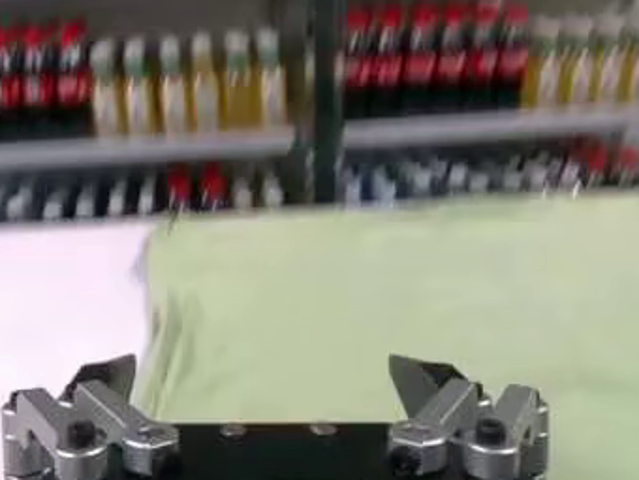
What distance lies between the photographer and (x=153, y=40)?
1.207 meters

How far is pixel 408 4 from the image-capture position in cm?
129.1

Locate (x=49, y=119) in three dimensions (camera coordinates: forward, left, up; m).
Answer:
(1.181, 0.549, 0.244)

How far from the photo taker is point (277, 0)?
4.092 feet

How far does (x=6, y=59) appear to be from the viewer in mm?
1106

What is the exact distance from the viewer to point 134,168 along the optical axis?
131.9cm

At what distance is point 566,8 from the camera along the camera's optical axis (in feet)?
4.482

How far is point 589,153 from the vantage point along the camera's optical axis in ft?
4.838

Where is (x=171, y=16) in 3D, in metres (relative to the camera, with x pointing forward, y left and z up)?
(1.234, 0.308, 0.465)

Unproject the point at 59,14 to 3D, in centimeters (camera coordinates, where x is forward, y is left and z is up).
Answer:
(117.9, 53.2, 46.1)

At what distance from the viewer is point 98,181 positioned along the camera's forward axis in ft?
4.293

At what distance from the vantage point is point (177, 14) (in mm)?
1234
